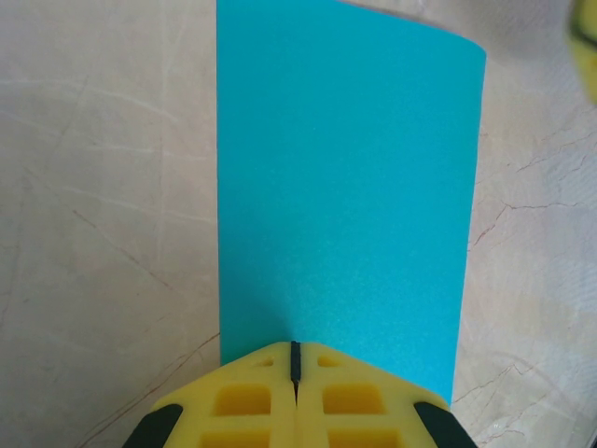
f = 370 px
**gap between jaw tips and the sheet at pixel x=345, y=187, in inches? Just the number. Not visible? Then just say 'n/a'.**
1.9

